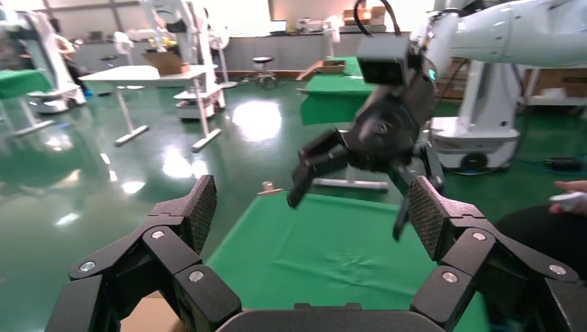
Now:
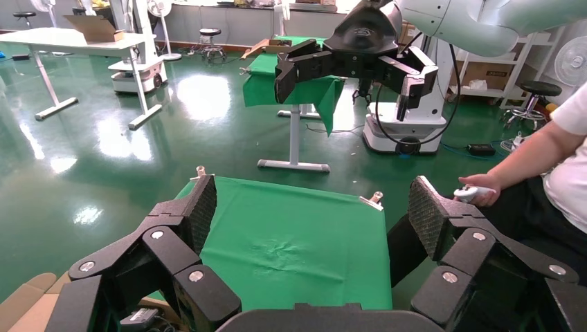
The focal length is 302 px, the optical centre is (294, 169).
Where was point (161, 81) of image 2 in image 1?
[220, 107]
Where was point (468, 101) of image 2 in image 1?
[542, 112]
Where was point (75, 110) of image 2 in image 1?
[146, 136]
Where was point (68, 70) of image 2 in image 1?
[140, 103]
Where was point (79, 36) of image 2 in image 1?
[153, 70]
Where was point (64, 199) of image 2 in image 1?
[134, 216]
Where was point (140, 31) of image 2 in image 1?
[202, 63]
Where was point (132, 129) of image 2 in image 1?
[194, 152]
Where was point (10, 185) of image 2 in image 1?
[94, 203]
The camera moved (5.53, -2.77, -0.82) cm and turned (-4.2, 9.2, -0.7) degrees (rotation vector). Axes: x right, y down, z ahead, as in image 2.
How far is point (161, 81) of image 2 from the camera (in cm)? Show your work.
In image 1: (220, 107)
Lens distortion: small
Corrected for the turn = (220, 107) rotated by (4.2, -9.2, 0.7) degrees = (165, 78)
Parallax in x = 165 - 161 = 4 px, too small to triangulate
Estimated depth ≈ 364.4 cm
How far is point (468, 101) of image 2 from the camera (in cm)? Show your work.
In image 1: (542, 112)
Lens distortion: small
Corrected for the turn = (542, 112) rotated by (4.2, -9.2, 0.7) degrees = (473, 99)
Parallax in x = 473 - 468 = 5 px, too small to triangulate
Estimated depth ≈ 370.2 cm
